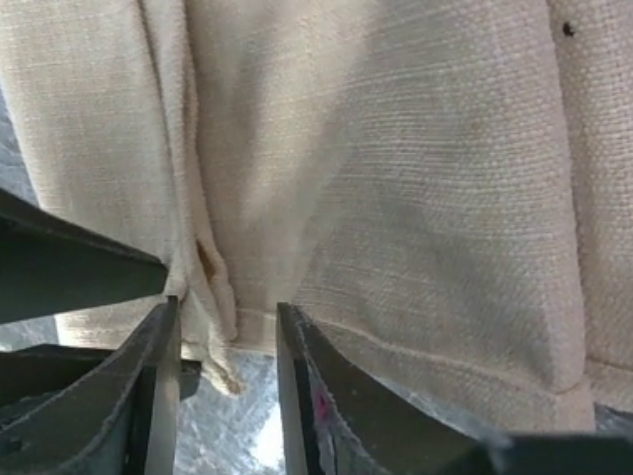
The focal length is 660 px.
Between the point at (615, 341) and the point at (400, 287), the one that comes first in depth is the point at (615, 341).
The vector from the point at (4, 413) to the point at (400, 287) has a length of 7.8 cm.
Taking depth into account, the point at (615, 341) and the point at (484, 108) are 4.3 cm apart.
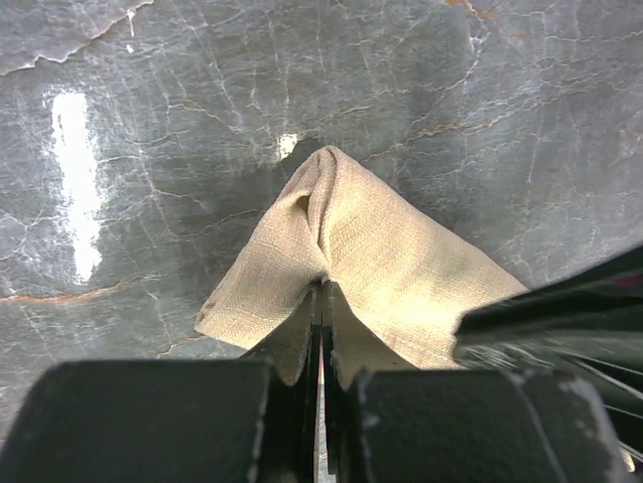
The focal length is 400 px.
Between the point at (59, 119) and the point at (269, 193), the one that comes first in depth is the point at (59, 119).
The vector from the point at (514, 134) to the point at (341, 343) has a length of 14.7 cm.
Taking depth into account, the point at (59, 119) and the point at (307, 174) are 8.2 cm apart.
